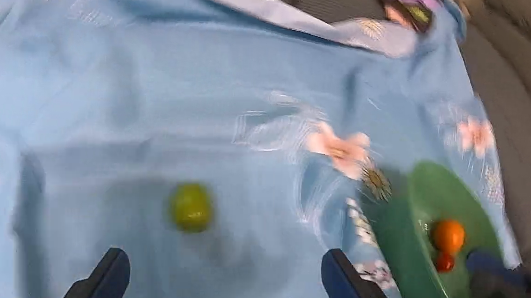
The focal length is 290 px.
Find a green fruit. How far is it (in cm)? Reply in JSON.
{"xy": [191, 209], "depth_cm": 21.1}
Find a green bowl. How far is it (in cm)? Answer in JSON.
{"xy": [433, 194], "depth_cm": 30.2}
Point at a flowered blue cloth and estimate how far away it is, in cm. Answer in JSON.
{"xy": [38, 144], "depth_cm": 19.2}
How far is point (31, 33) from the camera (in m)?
0.270
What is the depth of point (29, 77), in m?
0.248
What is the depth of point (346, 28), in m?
0.491
